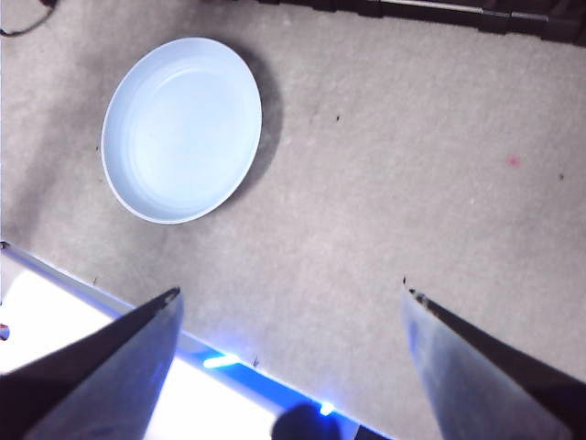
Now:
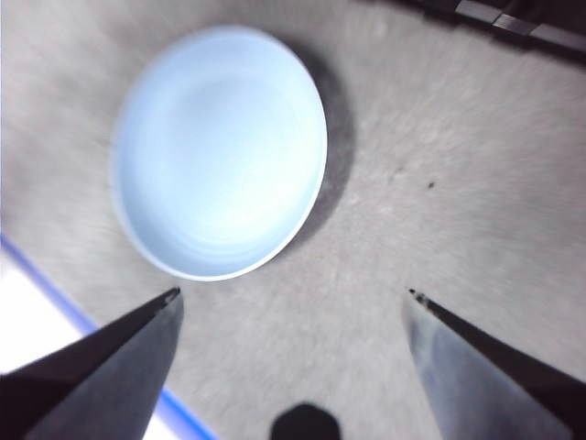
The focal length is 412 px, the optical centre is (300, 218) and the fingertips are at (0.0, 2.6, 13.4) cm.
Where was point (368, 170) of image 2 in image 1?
[294, 118]
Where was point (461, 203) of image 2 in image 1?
[359, 125]
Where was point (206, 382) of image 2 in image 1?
[201, 305]
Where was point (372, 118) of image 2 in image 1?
[291, 83]
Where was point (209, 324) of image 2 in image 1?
[196, 261]
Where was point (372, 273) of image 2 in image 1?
[309, 189]
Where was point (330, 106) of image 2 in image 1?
[261, 80]
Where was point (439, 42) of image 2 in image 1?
[327, 22]
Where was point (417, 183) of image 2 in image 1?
[329, 119]
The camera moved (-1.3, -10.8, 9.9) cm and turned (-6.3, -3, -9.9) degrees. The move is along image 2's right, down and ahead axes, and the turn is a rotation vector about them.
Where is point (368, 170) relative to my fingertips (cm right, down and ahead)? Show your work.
In image 1: (294, 118)
Lens distortion: small
Corrected for the turn = (294, 118) rotated by (6.3, 3, 9.9) degrees = (338, 71)
Parallax in y = 71 − 170 = -99 px
Pixels from centre = 71 − 218 = -147 px
Depth = (focal length × move down − pixels from centre × move ahead) / parallax = (412 × (-10.8) − (-147) × 9.9) / (-99) = (-4449.6 − (-1455.3)) / (-99) = -2994.3 / (-99) = 30.2 cm
Right of the camera = (x − centre x) × depth / focal length = (368 − 300) × 30.2 / 412 = 5.0 cm
Down from the camera = (y − centre y) × depth / focal length = (170 − 218) × 30.2 / 412 = -3.5 cm
Offset = (right, down, depth) − fingertips = (5.0, -3.5, 30.2) − (0.0, 2.6, 13.4) = (5.0, -6.1, 16.8) cm
Would closing now pinch that exact spot? no
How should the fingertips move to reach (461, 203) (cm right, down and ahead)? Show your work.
In image 1: (359, 125)
Lens distortion: small
Corrected for the turn = (359, 125) rotated by (6.3, 3, 9.9) degrees = (403, 89)
Parallax in y = 89 − 203 = -114 px
Pixels from centre = 89 − 218 = -129 px
Depth = (focal length × move down − pixels from centre × move ahead) / parallax = (412 × (-10.8) − (-129) × 9.9) / (-114) = (-4449.6 − (-1277.1)) / (-114) = -3172.5 / (-114) = 27.8 cm
Right of the camera = (x − centre x) × depth / focal length = (461 − 300) × 27.8 / 412 = 10.9 cm
Down from the camera = (y − centre y) × depth / focal length = (203 − 218) × 27.8 / 412 = -1.0 cm
Offset = (right, down, depth) − fingertips = (10.9, -1.0, 27.8) − (0.0, 2.6, 13.4) = (10.9, -3.6, 14.4) cm
Would closing now pinch that exact spot? no
